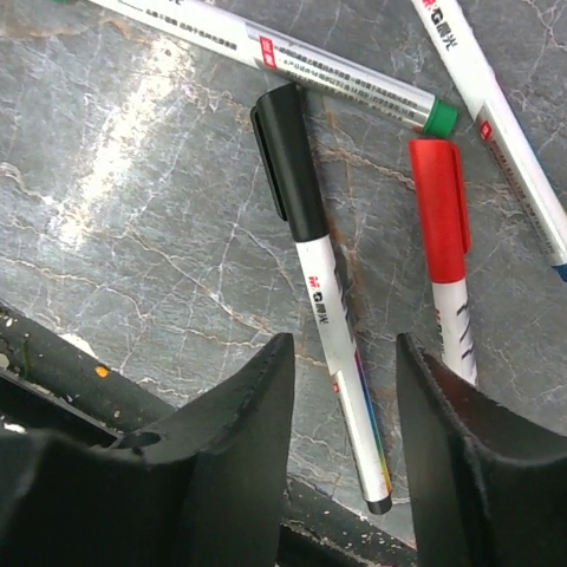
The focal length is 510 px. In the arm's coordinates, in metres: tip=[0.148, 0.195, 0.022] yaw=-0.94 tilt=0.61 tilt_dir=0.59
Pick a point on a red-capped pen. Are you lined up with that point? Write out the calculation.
Red-capped pen: pixel (435, 154)
Going straight down, the gripper lands at: (346, 335)
Offset right in the picture ≈ 0.024 m
Offset up in the picture ≈ 0.053 m
Picture right, in the arm's axes = (cos(yaw), sin(yaw)) = (cos(-0.94), sin(-0.94)) = (0.590, -0.808)
Picture up, in the arm's axes = (-sin(yaw), cos(yaw)) = (0.808, 0.590)
Move = offset right × picture right + offset up × picture up = 0.024 × (0.590, -0.808) + 0.053 × (0.808, 0.590) = (0.057, 0.012) m
Target = tip + move = (0.148, 0.195) + (0.057, 0.012) = (0.205, 0.207) m
Distance to move = √(0.057² + 0.012²) = 0.058 m
Lined up (within 0.02 m)? 0.058 ≥ 0.02, so no
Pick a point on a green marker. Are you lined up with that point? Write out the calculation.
Green marker: pixel (197, 23)
Going straight down, the gripper lands at: (346, 335)
Offset right in the picture ≈ -0.037 m
Offset up in the picture ≈ 0.087 m
Picture right, in the arm's axes = (cos(yaw), sin(yaw)) = (cos(-0.94), sin(-0.94)) = (0.590, -0.808)
Picture up, in the arm's axes = (-sin(yaw), cos(yaw)) = (0.808, 0.590)
Move = offset right × picture right + offset up × picture up = -0.037 × (0.590, -0.808) + 0.087 × (0.808, 0.590) = (0.048, 0.081) m
Target = tip + move = (0.148, 0.195) + (0.048, 0.081) = (0.196, 0.276) m
Distance to move = √(0.048² + 0.081²) = 0.094 m
Lined up (within 0.02 m)? 0.094 ≥ 0.02, so no
